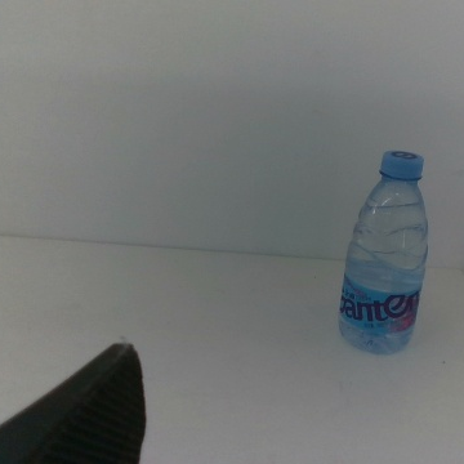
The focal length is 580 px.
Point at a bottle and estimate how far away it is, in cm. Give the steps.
Pixel: (389, 240)
Edges: (349, 246), (425, 258)
Apparent size = √((425 − 349)² + (258 − 246)²) = 77 px
Real size ≈ 6.0 cm
Depth = focal length × real size / apparent size = 580 × 6.0 / 77 = 45.2 cm
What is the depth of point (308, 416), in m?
0.407
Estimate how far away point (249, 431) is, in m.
0.388
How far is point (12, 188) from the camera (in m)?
0.621
